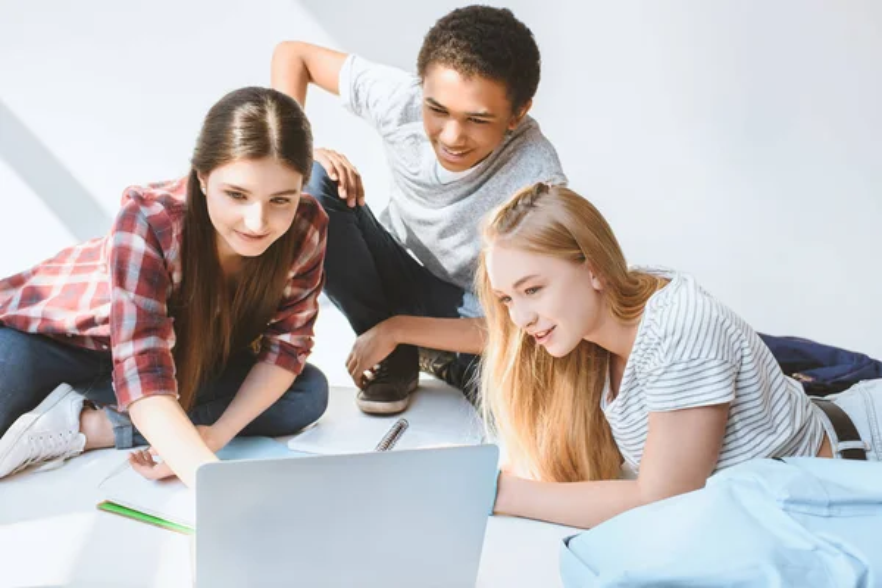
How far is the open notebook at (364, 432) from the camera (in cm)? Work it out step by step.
Endpoints: (287, 440), (483, 427)
Real size ≈ 33.0 cm
Size in the image = √((483 − 287)² + (440 − 427)²) = 196 px
Focal length ≈ 1840 px
Depth = focal length × real size / size in the image = 1840 × 33.0 / 196 = 309.8 cm
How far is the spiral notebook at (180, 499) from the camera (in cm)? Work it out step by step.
Endpoints: (99, 490), (307, 454)
Real size ≈ 31.2 cm
Size in the image = √((307 − 99)² + (490 − 454)²) = 211 px
Depth = focal length × real size / size in the image = 1840 × 31.2 / 211 = 272.1 cm
